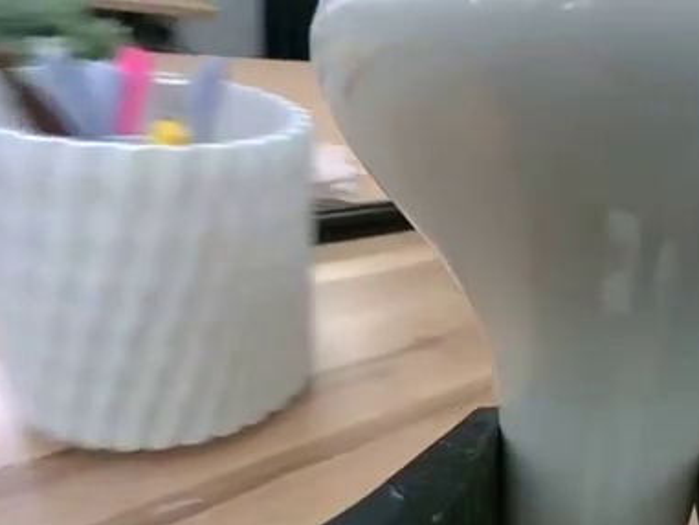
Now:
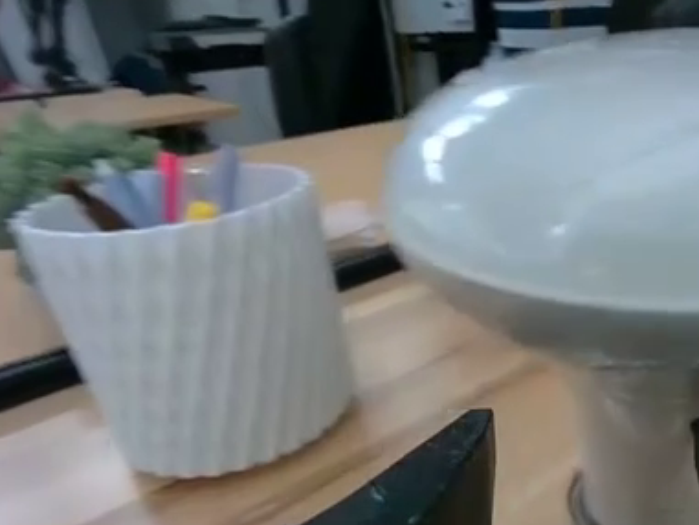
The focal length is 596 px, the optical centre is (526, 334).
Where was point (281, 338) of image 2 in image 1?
[240, 304]
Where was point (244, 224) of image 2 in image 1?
[220, 162]
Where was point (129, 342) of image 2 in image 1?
[45, 277]
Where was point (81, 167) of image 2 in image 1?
[19, 40]
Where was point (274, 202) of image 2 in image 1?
[262, 142]
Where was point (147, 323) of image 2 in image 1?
[73, 259]
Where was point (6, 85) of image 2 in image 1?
out of view
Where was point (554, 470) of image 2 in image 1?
hidden
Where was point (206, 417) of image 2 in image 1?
[129, 382]
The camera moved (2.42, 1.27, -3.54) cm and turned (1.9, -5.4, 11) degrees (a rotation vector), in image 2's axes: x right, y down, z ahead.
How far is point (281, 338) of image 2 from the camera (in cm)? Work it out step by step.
Match in image 1: (240, 304)
Lens distortion: small
With the camera's turn undone = (240, 304) rotated by (-1.9, 5.4, -11) degrees = (307, 372)
Shift in y = 372 − 338 = 34 px
Pixels from centre = 372 − 334 = 38 px
Depth = (focal length × move down − pixels from centre × move ahead) / shift = (596 × 1.27 − 38 × (-3.54)) / 34 = (756.92 − (-134.52)) / 34 = 891.44 / 34 = 26.2 cm
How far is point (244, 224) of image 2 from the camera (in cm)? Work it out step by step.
Match in image 1: (220, 162)
Lens distortion: small
With the camera's turn undone = (220, 162) rotated by (-1.9, 5.4, -11) degrees = (266, 243)
Shift in x = 266 − 244 = 22 px
Pixels from centre = 266 − 526 = -260 px
Depth = (focal length × move right − pixels from centre × move ahead) / shift = (596 × 2.42 − (-260) × (-3.54)) / 22 = (1442.32 − 920.4) / 22 = 521.92 / 22 = 23.7 cm
